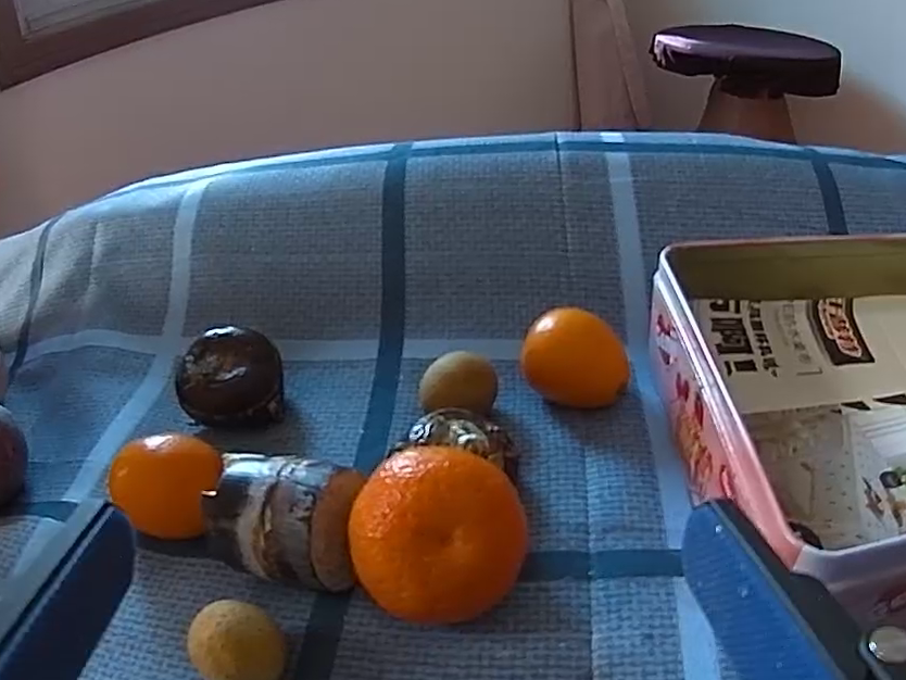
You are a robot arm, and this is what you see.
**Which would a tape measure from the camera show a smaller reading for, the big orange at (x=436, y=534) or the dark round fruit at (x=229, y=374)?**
the big orange

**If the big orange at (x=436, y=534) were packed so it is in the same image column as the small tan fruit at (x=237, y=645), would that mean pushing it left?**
yes

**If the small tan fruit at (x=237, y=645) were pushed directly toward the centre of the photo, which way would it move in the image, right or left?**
right

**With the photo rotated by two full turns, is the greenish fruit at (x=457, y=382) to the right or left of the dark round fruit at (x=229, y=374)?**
right

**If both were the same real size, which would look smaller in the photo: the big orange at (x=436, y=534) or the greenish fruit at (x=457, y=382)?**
the greenish fruit

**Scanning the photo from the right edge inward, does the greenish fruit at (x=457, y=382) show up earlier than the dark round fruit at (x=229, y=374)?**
yes

